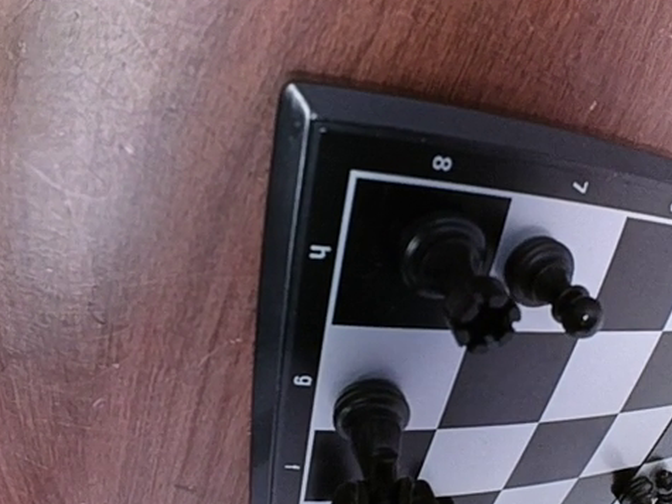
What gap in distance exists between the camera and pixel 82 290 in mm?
107

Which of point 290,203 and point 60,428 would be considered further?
point 60,428

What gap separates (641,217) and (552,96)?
0.04m

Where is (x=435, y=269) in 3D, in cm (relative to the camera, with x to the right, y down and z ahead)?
(1.7, 0.3, 8.3)

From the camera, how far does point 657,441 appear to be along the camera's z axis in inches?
5.48

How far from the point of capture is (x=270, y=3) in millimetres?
84

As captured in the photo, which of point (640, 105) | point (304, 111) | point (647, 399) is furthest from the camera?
point (647, 399)

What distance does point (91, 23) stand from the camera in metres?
0.08

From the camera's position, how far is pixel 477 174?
3.40 inches

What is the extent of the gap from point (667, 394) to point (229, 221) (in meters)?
0.14

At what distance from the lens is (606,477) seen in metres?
0.14

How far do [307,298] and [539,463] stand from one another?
9.7cm

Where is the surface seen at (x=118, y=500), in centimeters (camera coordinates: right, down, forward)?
(-7.9, 8.8, 14.4)

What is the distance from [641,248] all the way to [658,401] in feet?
0.22

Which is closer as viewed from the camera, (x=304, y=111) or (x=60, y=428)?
(x=304, y=111)

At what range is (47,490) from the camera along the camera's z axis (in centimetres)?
14.0

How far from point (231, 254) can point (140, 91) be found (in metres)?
0.04

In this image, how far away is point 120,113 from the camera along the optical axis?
0.295ft

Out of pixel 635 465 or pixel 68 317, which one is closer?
pixel 68 317

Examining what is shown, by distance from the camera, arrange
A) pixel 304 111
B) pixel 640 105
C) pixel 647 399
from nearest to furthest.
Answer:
pixel 304 111
pixel 640 105
pixel 647 399

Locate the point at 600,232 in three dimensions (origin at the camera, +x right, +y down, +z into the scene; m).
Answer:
(0.059, -0.004, 0.095)

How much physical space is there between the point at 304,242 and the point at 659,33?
10.0 centimetres

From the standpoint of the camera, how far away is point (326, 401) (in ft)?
0.35
